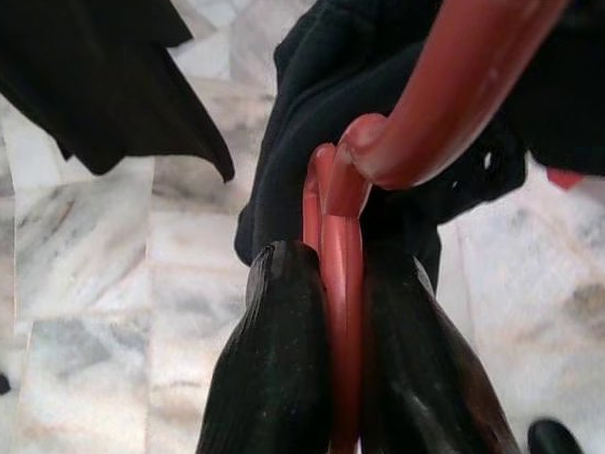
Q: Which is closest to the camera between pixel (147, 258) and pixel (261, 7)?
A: Pixel (147, 258)
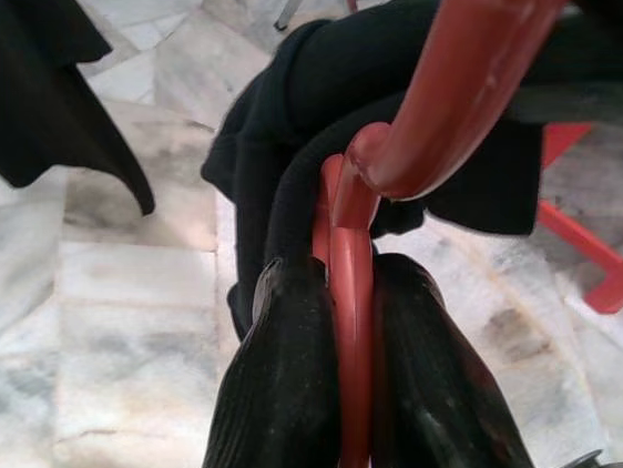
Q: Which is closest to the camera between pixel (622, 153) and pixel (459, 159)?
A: Pixel (459, 159)
